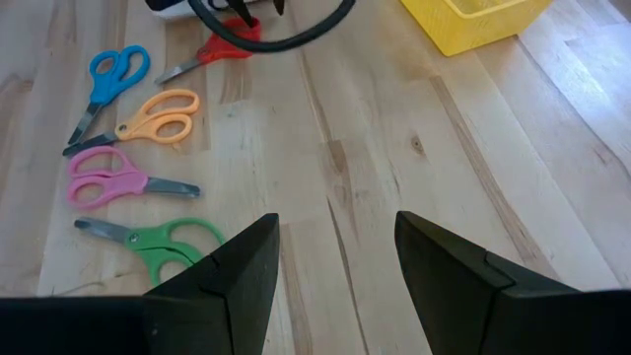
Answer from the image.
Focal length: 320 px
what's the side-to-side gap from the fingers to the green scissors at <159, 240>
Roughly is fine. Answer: Estimate: 5 in to the left.
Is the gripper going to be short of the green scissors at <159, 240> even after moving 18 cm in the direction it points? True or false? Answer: False.
